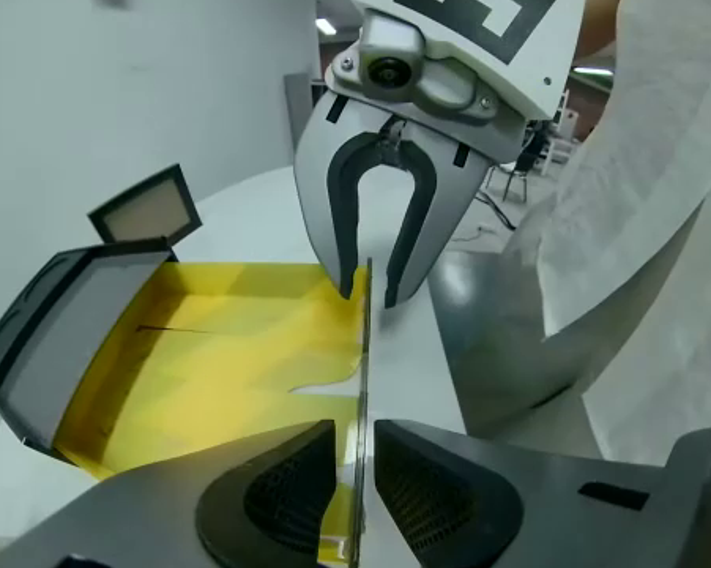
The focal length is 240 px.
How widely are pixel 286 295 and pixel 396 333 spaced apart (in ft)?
0.361

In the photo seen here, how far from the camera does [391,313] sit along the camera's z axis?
0.689ft

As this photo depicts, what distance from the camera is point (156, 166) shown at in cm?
40.1

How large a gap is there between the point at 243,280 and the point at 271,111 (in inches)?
41.36

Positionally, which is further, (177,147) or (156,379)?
(177,147)

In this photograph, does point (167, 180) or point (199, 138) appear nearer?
point (167, 180)

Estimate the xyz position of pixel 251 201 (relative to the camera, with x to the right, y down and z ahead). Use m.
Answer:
(-0.191, -0.156, 0.411)

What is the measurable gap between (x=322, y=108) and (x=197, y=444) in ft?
0.735

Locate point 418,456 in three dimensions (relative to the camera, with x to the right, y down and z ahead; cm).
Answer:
(2.1, 5.5, 6.3)

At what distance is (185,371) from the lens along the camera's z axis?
0.163 metres

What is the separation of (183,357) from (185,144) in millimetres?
581

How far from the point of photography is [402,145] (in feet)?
0.391

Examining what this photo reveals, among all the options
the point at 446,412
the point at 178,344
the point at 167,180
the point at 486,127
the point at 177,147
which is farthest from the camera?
the point at 177,147

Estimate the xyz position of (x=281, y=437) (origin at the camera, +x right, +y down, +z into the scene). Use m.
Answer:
(-0.029, 0.059, 0.078)

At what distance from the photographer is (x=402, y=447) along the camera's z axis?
7.2 centimetres

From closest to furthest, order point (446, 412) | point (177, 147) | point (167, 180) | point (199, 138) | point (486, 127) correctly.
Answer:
point (486, 127) → point (446, 412) → point (167, 180) → point (177, 147) → point (199, 138)

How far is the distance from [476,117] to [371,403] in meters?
0.179

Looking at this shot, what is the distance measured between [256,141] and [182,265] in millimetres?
837

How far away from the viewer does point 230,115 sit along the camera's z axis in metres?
0.637

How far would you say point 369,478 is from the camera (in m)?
0.120

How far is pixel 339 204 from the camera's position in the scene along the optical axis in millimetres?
130

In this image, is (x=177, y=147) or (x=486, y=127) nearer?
(x=486, y=127)

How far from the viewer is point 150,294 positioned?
0.207 m
